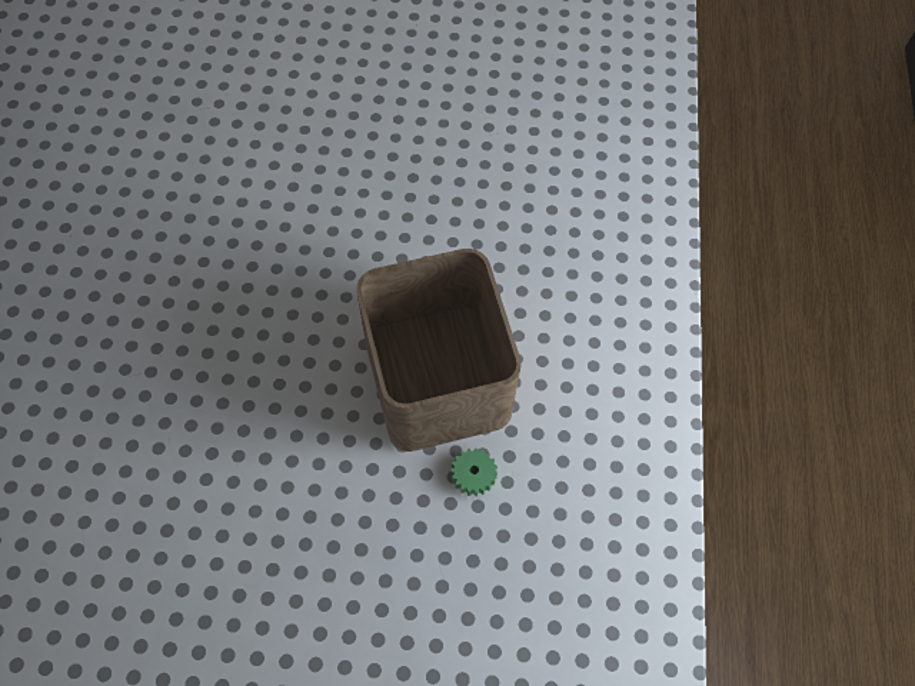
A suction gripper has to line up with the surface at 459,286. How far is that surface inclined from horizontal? 90°
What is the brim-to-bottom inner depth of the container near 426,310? 9.2 centimetres
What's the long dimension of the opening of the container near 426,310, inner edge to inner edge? 10.8 centimetres
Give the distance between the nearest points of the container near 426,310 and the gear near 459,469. 1.2 centimetres
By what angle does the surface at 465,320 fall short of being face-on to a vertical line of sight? 0°
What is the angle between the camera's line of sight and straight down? 25°
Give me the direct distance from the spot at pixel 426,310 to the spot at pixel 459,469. 13.8 centimetres
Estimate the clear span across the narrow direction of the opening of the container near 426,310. 9.5 centimetres
